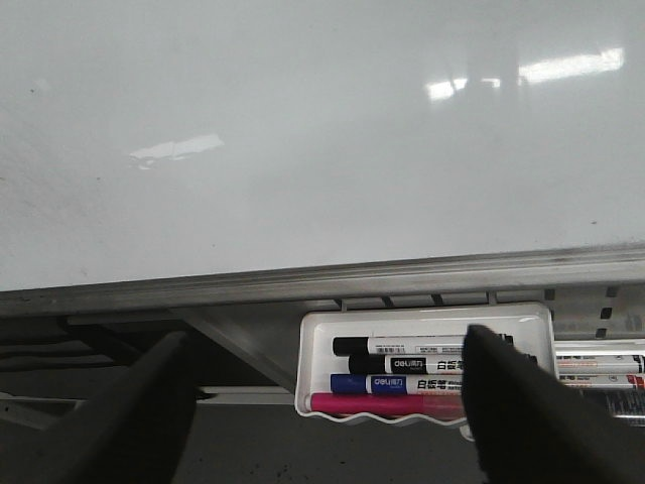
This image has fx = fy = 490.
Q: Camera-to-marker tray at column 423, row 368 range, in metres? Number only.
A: 0.401
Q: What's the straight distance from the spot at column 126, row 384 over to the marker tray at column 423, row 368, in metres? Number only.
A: 0.344
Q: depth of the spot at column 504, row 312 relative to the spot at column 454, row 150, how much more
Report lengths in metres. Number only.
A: 0.148
